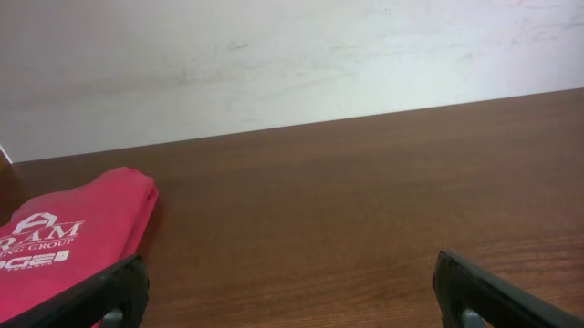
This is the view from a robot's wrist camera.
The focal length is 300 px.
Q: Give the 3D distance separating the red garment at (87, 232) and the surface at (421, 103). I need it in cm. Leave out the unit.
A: 62.2
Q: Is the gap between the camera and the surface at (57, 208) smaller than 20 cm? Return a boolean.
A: False
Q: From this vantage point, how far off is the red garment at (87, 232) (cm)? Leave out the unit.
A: 33.1
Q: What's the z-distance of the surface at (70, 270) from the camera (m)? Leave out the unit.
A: 0.284
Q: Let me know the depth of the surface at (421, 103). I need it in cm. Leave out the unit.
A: 62.9
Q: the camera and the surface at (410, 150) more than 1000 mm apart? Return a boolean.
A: False
